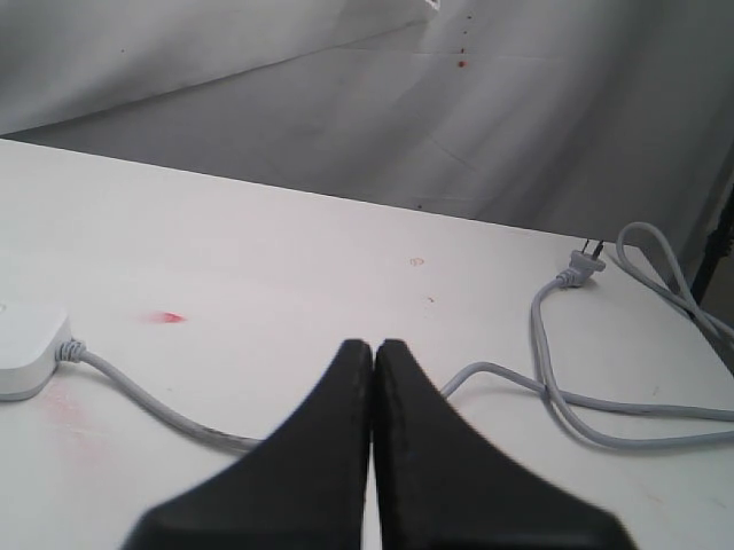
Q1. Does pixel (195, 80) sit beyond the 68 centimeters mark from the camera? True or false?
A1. True.

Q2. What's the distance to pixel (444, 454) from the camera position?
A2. Around 7.3 centimeters.

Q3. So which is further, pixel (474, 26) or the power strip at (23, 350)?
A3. Pixel (474, 26).

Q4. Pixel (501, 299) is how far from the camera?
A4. Around 55.6 centimeters.

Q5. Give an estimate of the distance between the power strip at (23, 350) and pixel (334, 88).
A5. Around 68.9 centimeters.

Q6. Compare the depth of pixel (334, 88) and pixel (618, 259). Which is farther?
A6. Pixel (334, 88).

